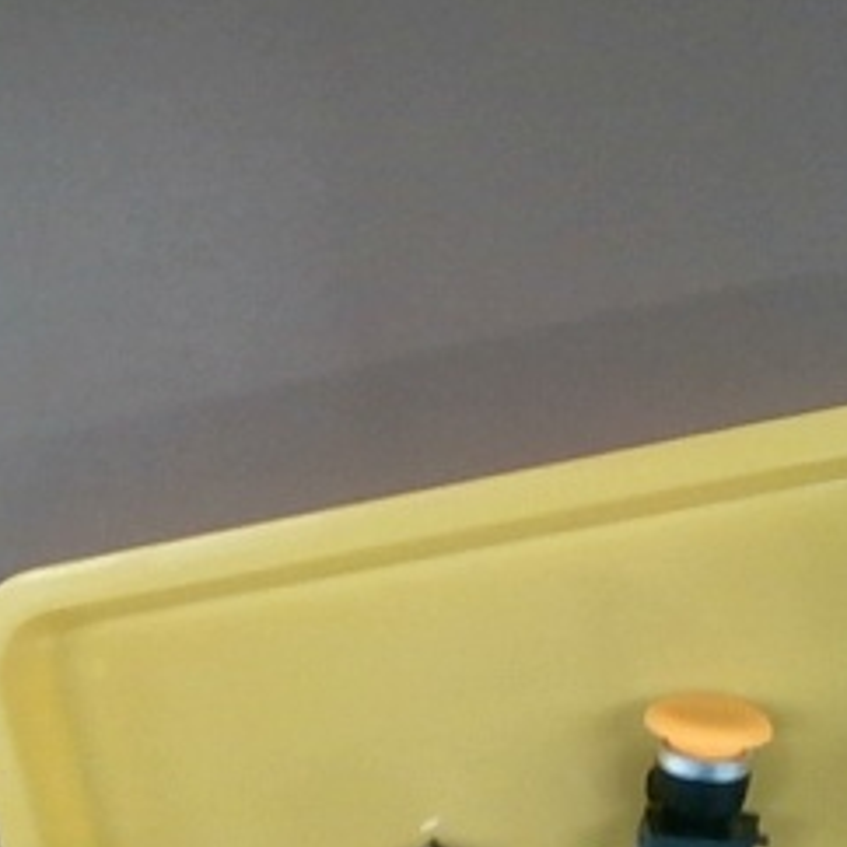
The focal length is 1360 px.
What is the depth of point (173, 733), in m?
0.46
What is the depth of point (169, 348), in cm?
44.1
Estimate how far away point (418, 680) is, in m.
0.45
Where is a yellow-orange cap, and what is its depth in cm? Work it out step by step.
Pixel: (708, 726)
Edges: (649, 728), (771, 728)
Size in the image = 771 − 649 = 122 px
Actual size ≈ 3.7 cm
Distance = focal length × actual size ÷ size in the image = 1360 × 3.7 ÷ 122 = 41.2 cm
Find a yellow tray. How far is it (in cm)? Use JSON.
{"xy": [225, 722], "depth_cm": 45.9}
